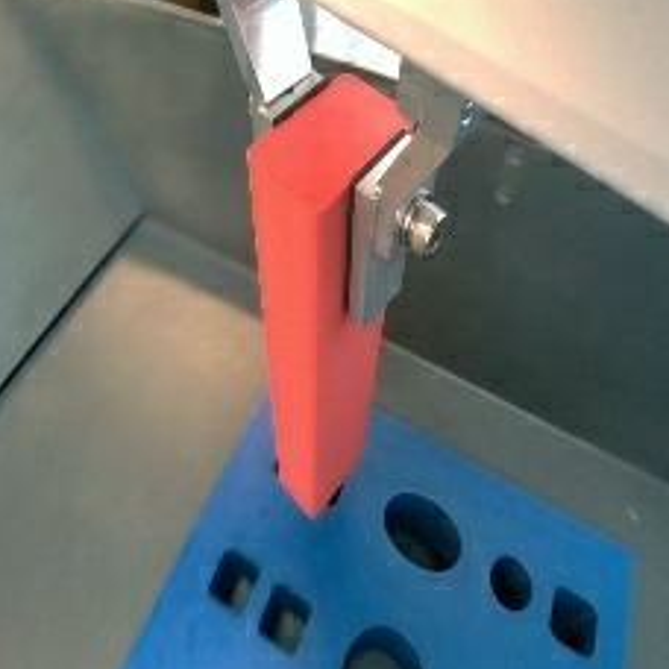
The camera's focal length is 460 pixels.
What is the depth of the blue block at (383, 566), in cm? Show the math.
Physical span ≈ 25.2 cm
Opposite edges: (177, 566), (629, 566)
Span in pixels = 629 - 177 = 452 px
Distance = focal length · physical span / span in pixels = 460 · 25.2 / 452 = 25.6 cm
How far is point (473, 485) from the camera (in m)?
0.275
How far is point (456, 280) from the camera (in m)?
0.337
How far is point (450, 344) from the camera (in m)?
0.362
